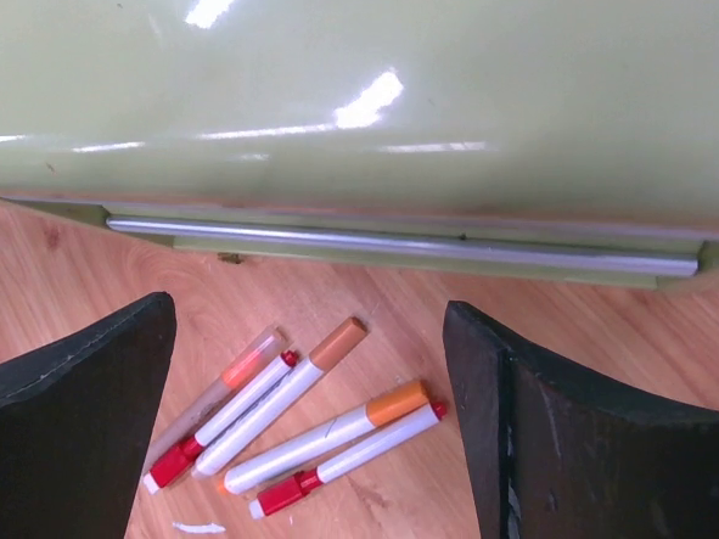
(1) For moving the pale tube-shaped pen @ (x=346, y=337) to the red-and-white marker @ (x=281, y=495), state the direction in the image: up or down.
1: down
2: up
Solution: 1
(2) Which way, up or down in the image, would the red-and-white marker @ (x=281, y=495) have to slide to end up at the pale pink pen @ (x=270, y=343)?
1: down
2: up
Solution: 2
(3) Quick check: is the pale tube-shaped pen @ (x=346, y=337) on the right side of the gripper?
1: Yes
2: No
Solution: 1
